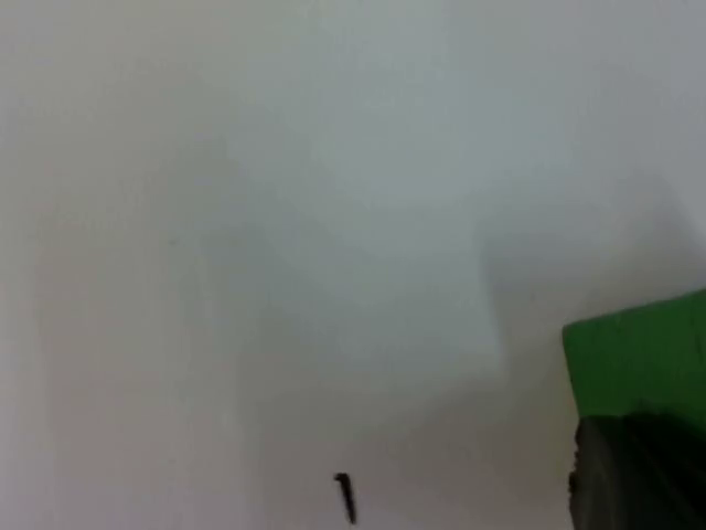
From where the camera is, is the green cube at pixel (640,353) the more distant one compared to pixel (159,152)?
no
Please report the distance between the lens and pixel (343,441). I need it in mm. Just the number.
143
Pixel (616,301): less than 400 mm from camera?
yes
